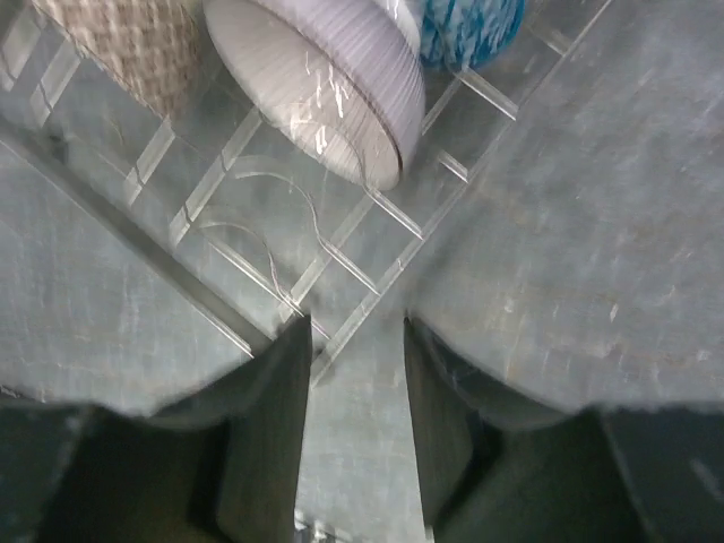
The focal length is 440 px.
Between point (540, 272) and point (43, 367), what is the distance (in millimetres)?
376

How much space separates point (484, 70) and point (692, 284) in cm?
17.3

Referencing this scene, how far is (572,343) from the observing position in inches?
10.43

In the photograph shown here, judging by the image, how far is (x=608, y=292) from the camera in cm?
25.9

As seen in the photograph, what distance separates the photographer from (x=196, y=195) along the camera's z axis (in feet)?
1.01

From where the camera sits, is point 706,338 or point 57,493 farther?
point 706,338

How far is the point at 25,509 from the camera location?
30mm

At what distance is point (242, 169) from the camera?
11.82 inches

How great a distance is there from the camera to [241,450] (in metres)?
0.06

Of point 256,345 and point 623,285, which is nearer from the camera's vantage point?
point 623,285

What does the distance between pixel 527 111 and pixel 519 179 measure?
0.04 meters

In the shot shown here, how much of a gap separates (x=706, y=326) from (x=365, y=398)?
0.676 ft

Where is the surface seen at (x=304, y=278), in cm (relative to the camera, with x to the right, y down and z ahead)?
(-3.8, 0.4, 29.7)

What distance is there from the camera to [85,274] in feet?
1.09

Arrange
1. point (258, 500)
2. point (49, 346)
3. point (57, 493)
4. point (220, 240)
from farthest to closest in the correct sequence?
point (49, 346) > point (220, 240) > point (258, 500) > point (57, 493)

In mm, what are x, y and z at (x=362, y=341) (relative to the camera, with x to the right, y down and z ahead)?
(1, 45, 291)

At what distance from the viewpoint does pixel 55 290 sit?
33.9 cm

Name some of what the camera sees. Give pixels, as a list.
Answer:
- ribbed white bowl (322, 79)
